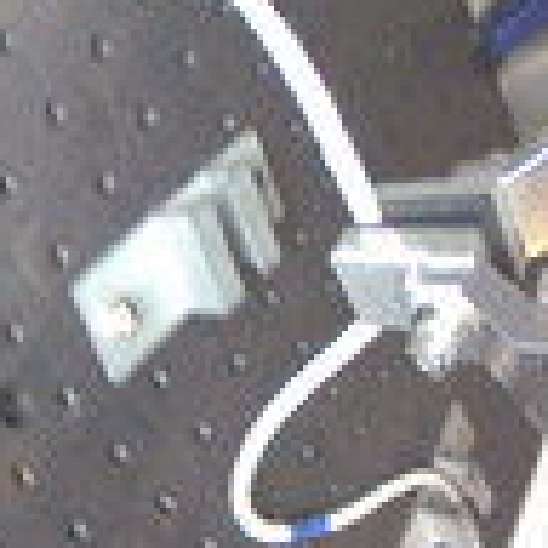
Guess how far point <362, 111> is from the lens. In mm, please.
approximately 290 millimeters
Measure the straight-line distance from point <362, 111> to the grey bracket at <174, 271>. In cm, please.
approximately 12.4 centimeters
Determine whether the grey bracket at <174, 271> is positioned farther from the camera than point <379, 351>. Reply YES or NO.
NO
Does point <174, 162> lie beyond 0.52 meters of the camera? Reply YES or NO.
NO
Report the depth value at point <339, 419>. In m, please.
approximately 0.279 meters
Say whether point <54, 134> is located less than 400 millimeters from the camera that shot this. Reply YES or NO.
YES
